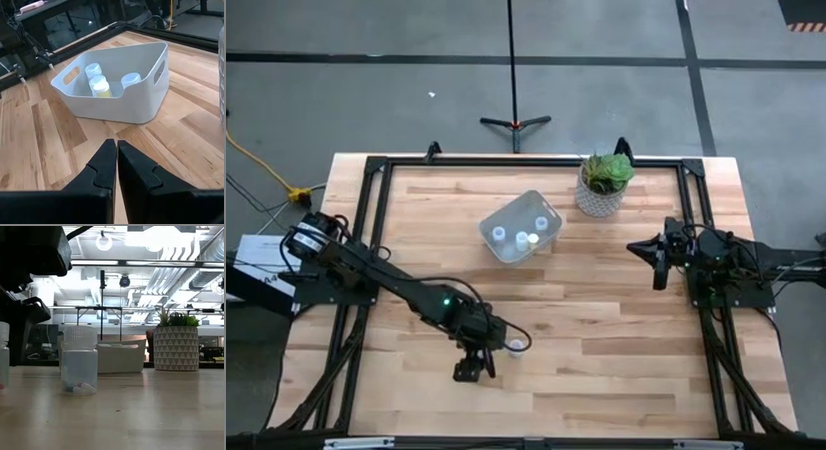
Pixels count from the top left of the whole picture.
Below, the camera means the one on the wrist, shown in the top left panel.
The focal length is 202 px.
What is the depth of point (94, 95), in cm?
35.4
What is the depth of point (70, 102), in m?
0.377
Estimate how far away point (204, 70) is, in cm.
38.6
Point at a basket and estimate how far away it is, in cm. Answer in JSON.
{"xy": [136, 102], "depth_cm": 30.1}
